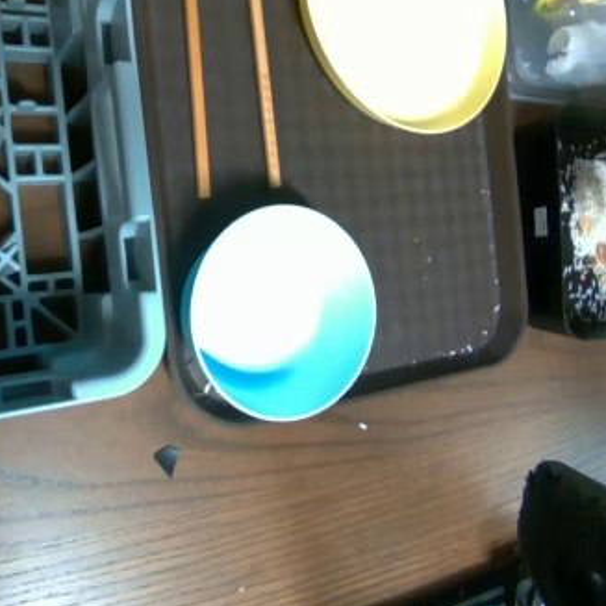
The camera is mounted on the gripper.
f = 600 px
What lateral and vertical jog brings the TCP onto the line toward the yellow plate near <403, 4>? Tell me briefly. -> Go 129 millimeters to the right and 62 millimeters up.
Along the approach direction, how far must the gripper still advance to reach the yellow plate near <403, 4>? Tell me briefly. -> About 409 millimeters.
